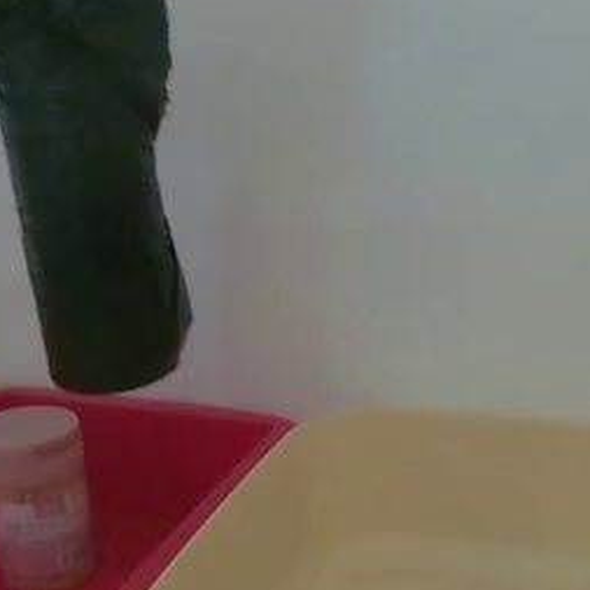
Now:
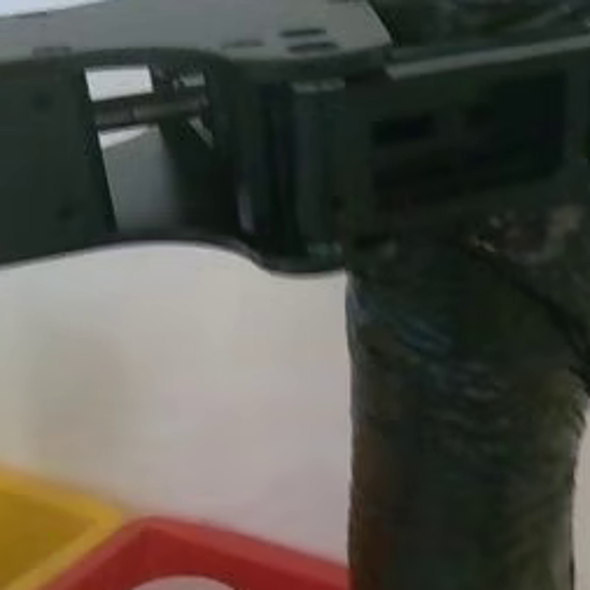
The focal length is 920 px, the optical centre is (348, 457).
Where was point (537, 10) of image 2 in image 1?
out of view
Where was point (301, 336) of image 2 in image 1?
hidden
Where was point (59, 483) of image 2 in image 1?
out of view
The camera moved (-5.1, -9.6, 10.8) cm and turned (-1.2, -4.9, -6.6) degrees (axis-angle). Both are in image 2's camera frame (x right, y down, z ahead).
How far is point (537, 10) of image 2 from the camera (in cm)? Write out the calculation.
Match in image 1: out of view, so can't triangulate
Estimated depth ≈ 14.2 cm
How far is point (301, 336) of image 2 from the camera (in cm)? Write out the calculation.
Match in image 1: hidden, so can't triangulate
Estimated depth ≈ 37.0 cm
